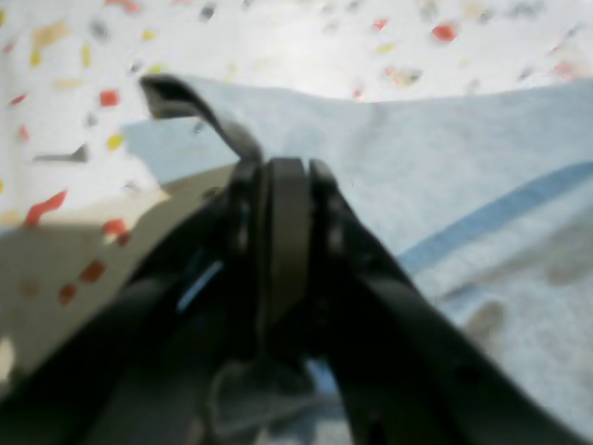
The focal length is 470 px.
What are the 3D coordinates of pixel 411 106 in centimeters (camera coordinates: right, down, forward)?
(5.3, -5.3, 21.7)

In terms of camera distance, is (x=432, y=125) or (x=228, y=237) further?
(x=432, y=125)

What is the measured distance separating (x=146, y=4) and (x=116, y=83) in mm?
48

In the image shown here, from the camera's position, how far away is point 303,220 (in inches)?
3.81

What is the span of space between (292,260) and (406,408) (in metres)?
0.038

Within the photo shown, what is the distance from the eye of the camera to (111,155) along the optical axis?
0.659 feet

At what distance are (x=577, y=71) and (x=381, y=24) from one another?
101 mm

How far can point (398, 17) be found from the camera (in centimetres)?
24.1

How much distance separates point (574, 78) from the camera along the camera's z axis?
237 millimetres

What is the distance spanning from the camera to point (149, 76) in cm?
21.4

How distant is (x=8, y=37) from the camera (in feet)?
0.699

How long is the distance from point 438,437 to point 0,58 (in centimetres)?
23.9

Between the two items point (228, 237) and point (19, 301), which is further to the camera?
point (19, 301)

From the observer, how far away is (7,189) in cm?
19.0

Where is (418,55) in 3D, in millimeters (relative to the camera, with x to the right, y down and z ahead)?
(60, -83, 235)

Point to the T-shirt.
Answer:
(579, 359)

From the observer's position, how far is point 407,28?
0.239 meters

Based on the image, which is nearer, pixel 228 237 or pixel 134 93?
pixel 228 237
